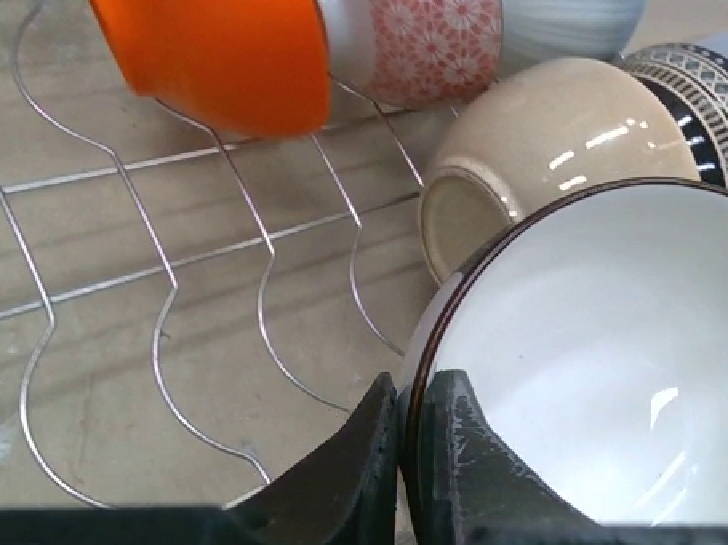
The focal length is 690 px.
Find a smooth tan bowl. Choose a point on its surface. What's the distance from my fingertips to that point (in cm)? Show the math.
Where the fingertips would meet: pixel (427, 385), depth ≈ 14.8 cm
Smooth tan bowl: pixel (568, 130), depth ≈ 23.1 cm
Ahead = object depth - fingertip depth = 23.1 - 14.8 = 8.3 cm
Right of the fingertips ≈ 4.3 cm
Down from the fingertips ≈ -7.2 cm
Distance = sqrt(ahead^2 + right^2 + down^2) = sqrt(8.3^2 + 4.3^2 + (-7.2)^2) = 11.8 cm
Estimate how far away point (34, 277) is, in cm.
25.5
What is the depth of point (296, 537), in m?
0.070
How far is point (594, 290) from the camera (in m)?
0.168
